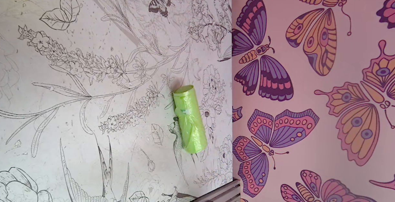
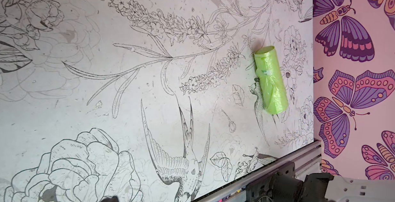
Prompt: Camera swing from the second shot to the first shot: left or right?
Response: right

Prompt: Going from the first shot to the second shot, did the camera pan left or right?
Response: left

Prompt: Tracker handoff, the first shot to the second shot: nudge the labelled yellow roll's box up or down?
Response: up

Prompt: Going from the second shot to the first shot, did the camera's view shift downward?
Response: no

